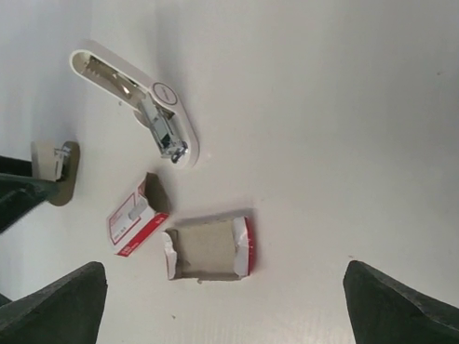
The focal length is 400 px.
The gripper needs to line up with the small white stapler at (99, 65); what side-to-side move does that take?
8.7 centimetres to the left.

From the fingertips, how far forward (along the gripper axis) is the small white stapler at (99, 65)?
~17.6 centimetres.

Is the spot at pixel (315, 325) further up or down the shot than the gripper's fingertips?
Down.

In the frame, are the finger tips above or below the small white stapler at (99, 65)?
Below.

